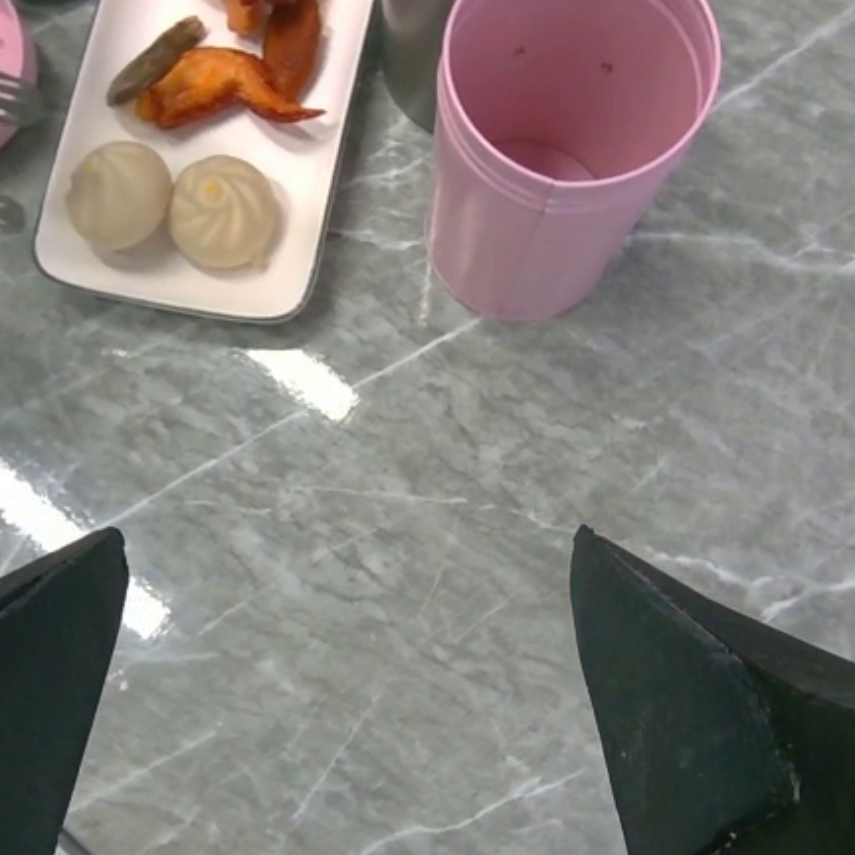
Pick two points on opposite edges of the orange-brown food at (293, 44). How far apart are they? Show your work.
True span ≈ 3.2 cm
Opposite edges: (263, 40), (318, 49)
Span in pixels = √((318 − 263)² + (49 − 40)²) = 56 px
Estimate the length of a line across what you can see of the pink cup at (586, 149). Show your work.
True span ≈ 9.5 cm
Opposite edges: (435, 139), (682, 156)
Span in pixels = √((682 − 435)² + (156 − 139)²) = 248 px
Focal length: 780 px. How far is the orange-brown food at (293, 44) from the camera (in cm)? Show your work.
Depth = focal length × true span ÷ span in pixels = 780 × 3.2 ÷ 56 = 44.6 cm
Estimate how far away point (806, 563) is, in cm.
41.0
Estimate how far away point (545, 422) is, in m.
0.425
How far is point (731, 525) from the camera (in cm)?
41.4
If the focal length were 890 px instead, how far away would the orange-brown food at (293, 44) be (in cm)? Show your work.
Depth = focal length × true span ÷ span in pixels = 890 × 3.2 ÷ 56 = 50.9 cm
